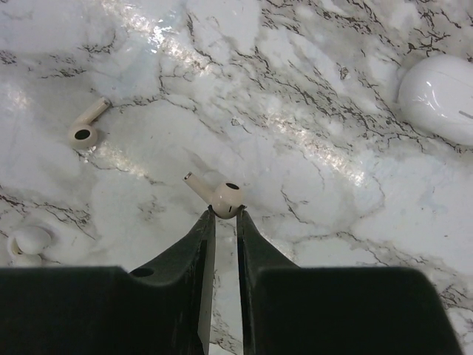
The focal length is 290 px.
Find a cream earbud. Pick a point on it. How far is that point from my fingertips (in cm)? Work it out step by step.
Where the fingertips would meet: at (226, 217), depth ≈ 14.9 cm
Cream earbud: at (83, 136), depth ≈ 15.3 cm
Forward = object depth − fingertip depth = 15.3 − 14.9 = 0.4 cm
Right of the fingertips ≈ -7.7 cm
Down from the fingertips ≈ -4.2 cm
Straight-line distance = √(forward² + right² + down²) = √(0.4² + (-7.7)² + (-4.2)²) = 8.8 cm
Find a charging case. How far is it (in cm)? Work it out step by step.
Pixel: (436, 90)
Opposite edges: (435, 56), (435, 133)
Size in pixels = 133 − 56 = 77 px
Actual size ≈ 4.2 cm
Distance from the camera = focal length × actual size ÷ size in pixels = 290 × 4.2 ÷ 77 = 15.8 cm
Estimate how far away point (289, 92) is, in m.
0.170
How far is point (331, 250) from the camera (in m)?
0.194
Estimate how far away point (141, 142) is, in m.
0.169
